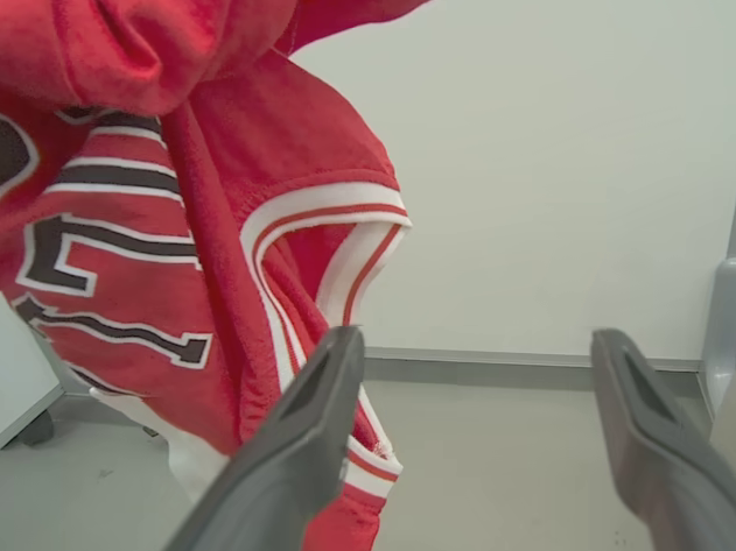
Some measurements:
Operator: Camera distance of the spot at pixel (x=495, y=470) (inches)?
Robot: I'd say 27.4 inches.
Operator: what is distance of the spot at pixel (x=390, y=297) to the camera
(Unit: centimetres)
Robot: About 80.0 centimetres from the camera.
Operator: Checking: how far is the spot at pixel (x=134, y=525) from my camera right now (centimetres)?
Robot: I'd estimate 72.8 centimetres.
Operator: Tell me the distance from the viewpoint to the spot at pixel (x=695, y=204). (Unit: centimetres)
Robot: 61.5 centimetres from the camera.
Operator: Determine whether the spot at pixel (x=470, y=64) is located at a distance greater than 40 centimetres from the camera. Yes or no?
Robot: Yes.
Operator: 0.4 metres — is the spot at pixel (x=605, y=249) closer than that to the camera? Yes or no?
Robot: No.
